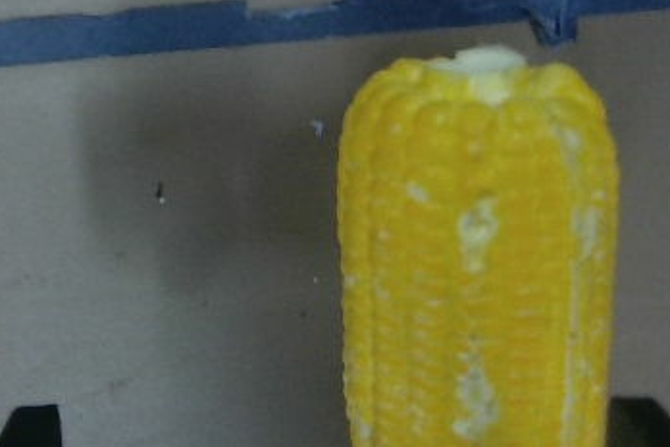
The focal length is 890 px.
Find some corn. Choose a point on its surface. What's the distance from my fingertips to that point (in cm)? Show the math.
Where the fingertips would meet: at (326, 423), depth: about 16.0 cm
Corn: at (482, 295), depth: about 12.7 cm
Ahead = object depth - fingertip depth = 12.7 - 16.0 = -3.3 cm
Right of the fingertips: about 2.0 cm
Down from the fingertips: about -3.0 cm
Straight-line distance = sqrt(ahead^2 + right^2 + down^2) = sqrt((-3.3)^2 + 2.0^2 + (-3.0)^2) = 4.9 cm
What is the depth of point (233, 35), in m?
0.172
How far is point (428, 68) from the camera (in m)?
0.130
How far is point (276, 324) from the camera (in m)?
0.188
